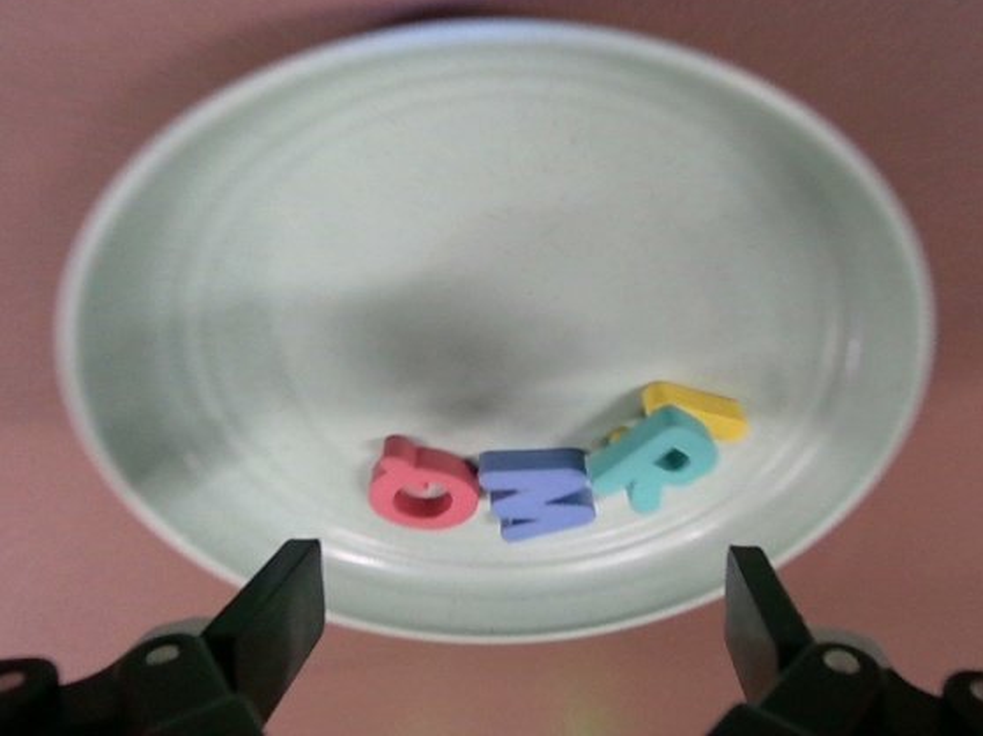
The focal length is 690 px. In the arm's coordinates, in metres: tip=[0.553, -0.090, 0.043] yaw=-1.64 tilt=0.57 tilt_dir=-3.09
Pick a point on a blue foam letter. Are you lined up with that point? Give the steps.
Blue foam letter: at (666, 449)
Where the gripper would land: (520, 434)
Offset right in the picture ~ 0.040 m
Offset up in the picture ~ 0.008 m, after correcting for the viewing angle (in raw pixels, the point is below the landing spot)
Picture right, in the arm's axes = (cos(yaw), sin(yaw)) = (cos(-1.64), sin(-1.64)) = (-0.069, -0.998)
Picture up, in the arm's axes = (-sin(yaw), cos(yaw)) = (0.998, -0.069)
Move = offset right * picture right + offset up * picture up = 0.040 * (-0.069, -0.998) + 0.008 * (0.998, -0.069) = (0.005, -0.040) m
Target = tip + move = (0.553, -0.090) + (0.005, -0.040) = (0.558, -0.130) m
Distance to move = sqrt(0.005**2 + (-0.040)**2) = 0.040 m
Lined up (within 0.02 m)? 0.040 >= 0.02, so no
